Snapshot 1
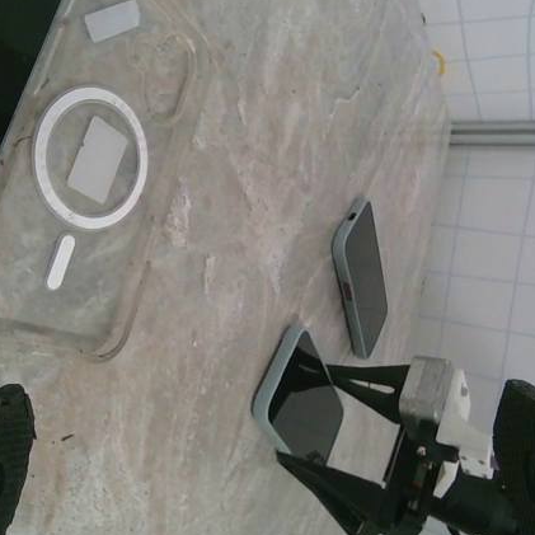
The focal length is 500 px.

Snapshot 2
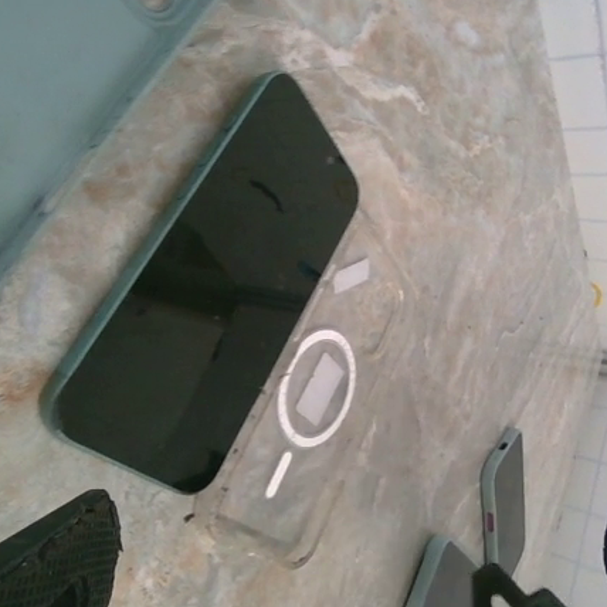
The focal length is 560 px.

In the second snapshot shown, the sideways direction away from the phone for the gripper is right.
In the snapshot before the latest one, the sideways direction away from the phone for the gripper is left.
